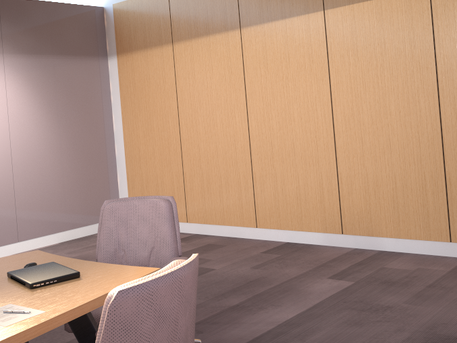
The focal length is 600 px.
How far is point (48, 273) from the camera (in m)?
2.72
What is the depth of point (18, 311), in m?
2.22
